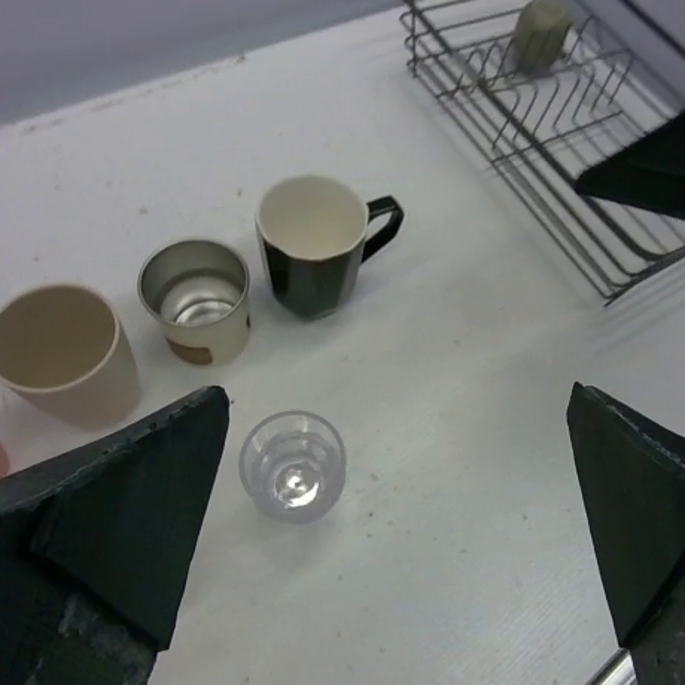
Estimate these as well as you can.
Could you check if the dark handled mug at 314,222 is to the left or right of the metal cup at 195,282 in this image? right
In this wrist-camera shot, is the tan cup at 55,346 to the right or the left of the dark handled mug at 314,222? left
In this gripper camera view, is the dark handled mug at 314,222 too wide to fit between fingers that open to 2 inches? yep
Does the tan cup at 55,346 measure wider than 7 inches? nope
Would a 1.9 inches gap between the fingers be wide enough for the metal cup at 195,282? nope
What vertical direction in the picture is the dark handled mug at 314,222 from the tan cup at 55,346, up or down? up
